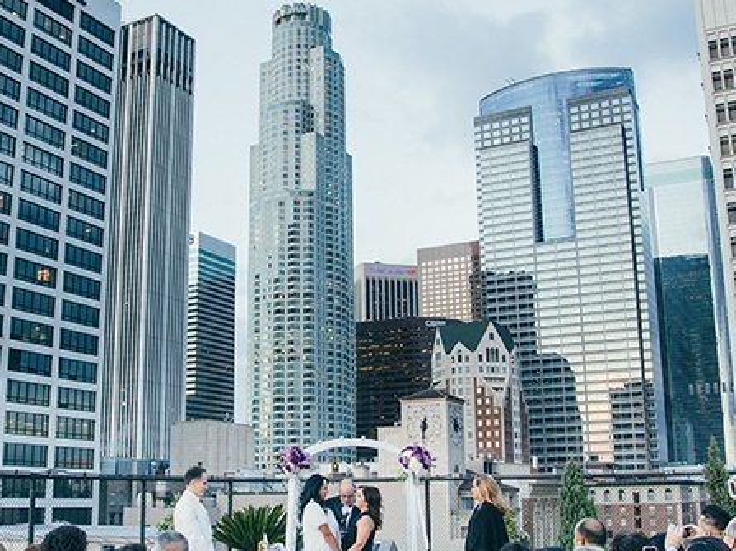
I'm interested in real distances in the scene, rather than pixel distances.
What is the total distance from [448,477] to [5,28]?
7312 centimetres

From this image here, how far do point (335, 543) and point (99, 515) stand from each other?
70.5 m

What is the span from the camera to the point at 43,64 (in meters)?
75.0

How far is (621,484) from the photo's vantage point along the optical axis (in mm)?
13403

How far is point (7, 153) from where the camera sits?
71.2 metres

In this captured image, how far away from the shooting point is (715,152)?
7680 cm

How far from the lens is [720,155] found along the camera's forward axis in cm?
7571

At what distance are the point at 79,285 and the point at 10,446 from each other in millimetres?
17265

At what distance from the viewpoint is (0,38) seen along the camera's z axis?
2814 inches

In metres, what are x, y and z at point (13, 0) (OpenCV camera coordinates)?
(-33.81, -26.14, 72.99)

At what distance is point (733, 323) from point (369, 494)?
74.6 meters

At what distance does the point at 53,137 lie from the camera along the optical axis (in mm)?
75253

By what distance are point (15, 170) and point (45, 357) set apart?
1802 centimetres

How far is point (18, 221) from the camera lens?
71411mm

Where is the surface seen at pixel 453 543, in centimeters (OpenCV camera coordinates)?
(765, 2443, 7033)

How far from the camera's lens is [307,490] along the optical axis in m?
9.55

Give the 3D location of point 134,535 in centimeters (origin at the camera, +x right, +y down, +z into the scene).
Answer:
(-1393, 1547, 4476)

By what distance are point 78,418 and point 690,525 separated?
7606 cm
